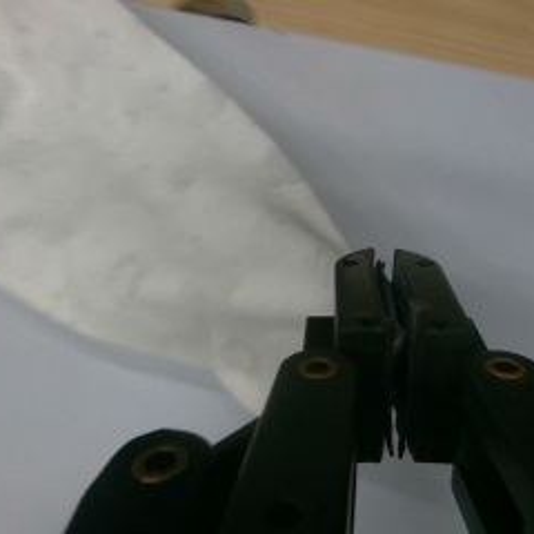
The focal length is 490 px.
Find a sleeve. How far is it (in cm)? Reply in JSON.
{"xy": [110, 212], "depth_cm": 17.7}
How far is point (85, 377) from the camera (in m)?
0.167
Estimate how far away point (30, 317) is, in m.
0.177
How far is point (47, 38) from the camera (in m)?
0.209
